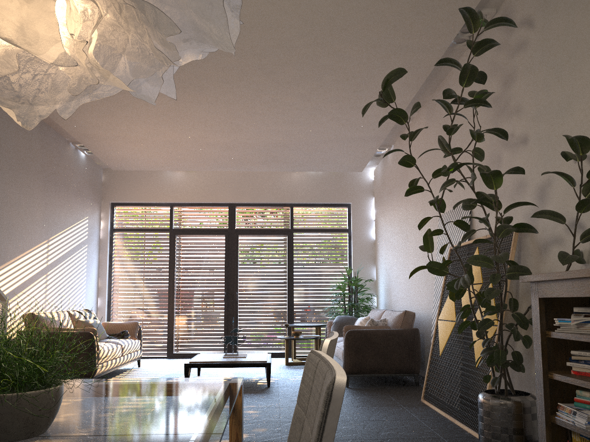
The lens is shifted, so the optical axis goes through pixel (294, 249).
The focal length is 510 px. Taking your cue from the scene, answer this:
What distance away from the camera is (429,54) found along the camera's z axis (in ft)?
16.4

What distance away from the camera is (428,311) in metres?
6.40

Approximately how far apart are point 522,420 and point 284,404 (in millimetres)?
2422

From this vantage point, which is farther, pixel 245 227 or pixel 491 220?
pixel 245 227

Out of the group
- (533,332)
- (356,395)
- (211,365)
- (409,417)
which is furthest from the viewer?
(211,365)

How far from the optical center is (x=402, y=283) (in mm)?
7674

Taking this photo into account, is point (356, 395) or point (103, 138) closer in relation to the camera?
point (356, 395)

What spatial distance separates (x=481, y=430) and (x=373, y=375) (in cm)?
269

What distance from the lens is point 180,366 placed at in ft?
27.0

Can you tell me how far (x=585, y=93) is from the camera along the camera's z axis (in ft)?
10.5

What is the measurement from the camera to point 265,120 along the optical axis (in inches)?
266

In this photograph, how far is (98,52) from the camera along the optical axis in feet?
5.17

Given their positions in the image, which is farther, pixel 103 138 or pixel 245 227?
pixel 245 227

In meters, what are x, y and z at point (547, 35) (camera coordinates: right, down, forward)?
(1.80, -1.53, 3.64)

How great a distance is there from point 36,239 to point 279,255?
4294 mm

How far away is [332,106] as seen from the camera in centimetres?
628

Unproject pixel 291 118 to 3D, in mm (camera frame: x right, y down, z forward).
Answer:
(-42, -1712, 6703)

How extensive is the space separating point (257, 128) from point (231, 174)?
272 centimetres

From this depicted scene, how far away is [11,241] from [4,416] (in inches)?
232

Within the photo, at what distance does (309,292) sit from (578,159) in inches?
274

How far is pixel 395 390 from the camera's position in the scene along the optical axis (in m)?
5.89

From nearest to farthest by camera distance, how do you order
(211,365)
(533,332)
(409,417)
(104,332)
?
(533,332) → (409,417) → (211,365) → (104,332)

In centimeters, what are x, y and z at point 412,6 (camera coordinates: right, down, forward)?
(96, -198, 417)
